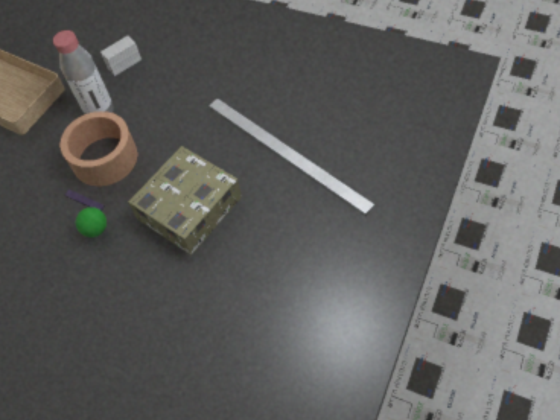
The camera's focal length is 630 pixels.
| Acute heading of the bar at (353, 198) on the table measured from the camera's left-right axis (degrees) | 42 deg |
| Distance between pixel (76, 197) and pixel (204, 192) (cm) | 19.7 centimeters |
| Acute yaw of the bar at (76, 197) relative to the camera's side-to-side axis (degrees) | 28 deg |
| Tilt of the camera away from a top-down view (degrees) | 31 deg |
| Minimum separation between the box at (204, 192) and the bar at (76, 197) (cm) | 5.3 centimeters |
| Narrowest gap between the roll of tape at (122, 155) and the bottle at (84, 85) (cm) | 2.5 centimeters |
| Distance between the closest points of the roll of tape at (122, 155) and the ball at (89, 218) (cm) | 5.1 centimeters |
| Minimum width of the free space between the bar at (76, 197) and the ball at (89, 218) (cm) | 1.2 centimeters |
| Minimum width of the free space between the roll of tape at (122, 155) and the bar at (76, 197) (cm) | 1.9 centimeters |
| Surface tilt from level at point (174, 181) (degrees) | 0 deg |
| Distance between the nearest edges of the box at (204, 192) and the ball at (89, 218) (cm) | 3.7 centimeters |
